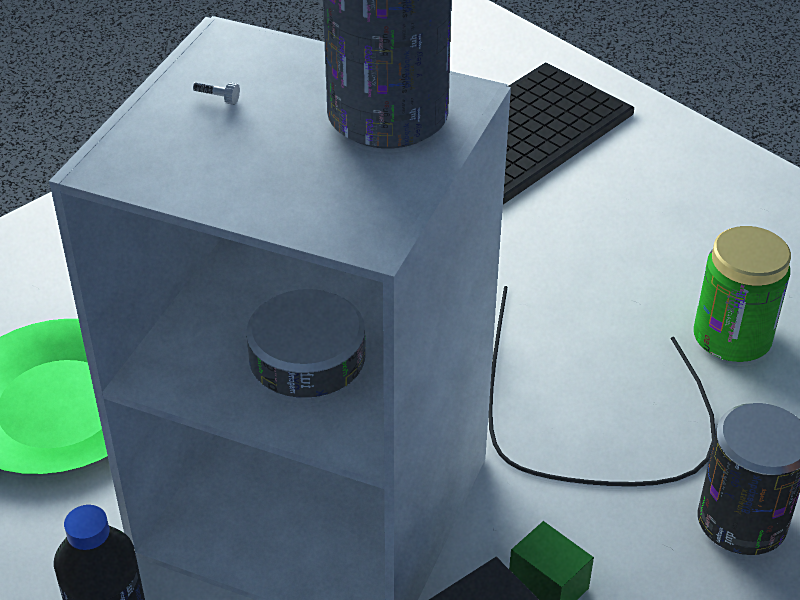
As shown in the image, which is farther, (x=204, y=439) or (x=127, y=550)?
(x=204, y=439)

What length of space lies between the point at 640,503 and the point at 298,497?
287mm

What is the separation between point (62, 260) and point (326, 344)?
0.508 meters

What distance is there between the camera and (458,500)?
115.1cm

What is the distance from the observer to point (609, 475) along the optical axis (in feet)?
3.935

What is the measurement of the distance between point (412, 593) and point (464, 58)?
784 millimetres

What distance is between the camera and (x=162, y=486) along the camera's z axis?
1.145m

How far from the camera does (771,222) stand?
144.7 cm

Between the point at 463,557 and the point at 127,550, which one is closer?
the point at 127,550

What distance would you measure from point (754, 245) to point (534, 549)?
0.359m

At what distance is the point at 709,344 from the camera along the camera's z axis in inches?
50.91

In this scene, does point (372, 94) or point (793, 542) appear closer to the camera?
point (372, 94)

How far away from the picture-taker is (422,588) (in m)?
1.110

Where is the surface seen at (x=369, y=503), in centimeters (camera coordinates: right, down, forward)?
(-2.5, 17.0, 116.7)

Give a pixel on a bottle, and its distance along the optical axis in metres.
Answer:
[96, 559], 0.992 metres

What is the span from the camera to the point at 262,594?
3.611ft

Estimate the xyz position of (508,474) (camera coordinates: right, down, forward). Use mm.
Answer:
(93, 150, 1200)

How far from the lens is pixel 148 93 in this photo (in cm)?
94.4
